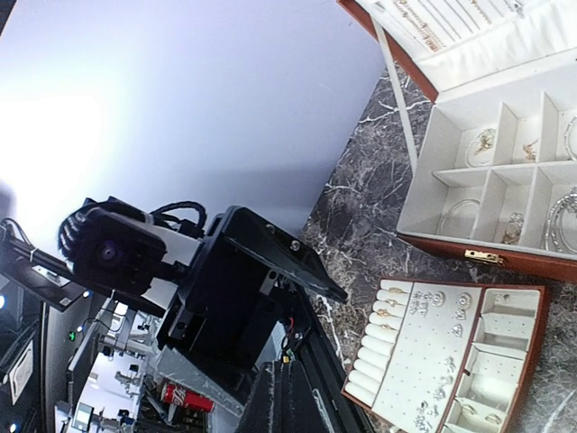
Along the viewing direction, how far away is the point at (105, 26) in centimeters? 52.8 cm
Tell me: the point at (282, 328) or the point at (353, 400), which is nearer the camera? The point at (353, 400)
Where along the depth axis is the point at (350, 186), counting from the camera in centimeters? 58.2 cm
